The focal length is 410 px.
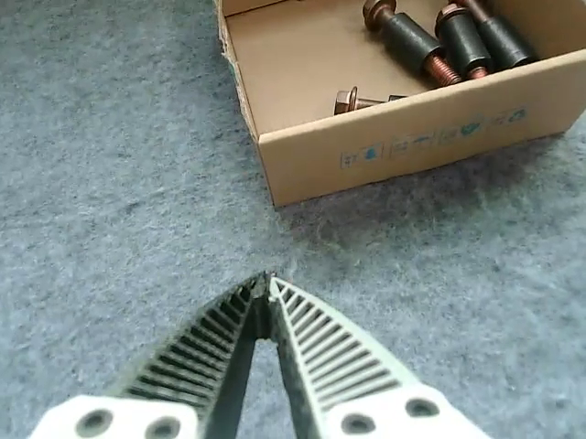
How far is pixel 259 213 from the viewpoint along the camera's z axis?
0.20 m

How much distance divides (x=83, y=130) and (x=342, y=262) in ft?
0.55

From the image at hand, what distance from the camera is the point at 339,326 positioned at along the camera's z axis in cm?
10.3

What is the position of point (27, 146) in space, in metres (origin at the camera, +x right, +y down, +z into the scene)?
(-0.152, -0.041, 0.237)

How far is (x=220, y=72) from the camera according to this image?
0.816ft

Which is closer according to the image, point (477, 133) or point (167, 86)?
point (477, 133)

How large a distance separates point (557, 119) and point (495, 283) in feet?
0.28

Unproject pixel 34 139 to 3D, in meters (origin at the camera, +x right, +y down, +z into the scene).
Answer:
(-0.149, -0.046, 0.239)

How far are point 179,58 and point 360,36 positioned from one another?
111 mm

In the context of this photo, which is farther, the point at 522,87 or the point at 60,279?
the point at 60,279

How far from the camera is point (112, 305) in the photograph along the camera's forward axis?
18.6cm

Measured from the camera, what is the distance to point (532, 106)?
176mm

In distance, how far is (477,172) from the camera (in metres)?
0.20

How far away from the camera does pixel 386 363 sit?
9.0 cm

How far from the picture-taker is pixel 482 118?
0.571ft

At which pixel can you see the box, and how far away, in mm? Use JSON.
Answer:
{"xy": [403, 147], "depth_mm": 178}

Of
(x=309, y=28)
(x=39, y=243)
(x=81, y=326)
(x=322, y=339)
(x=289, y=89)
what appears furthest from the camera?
(x=309, y=28)
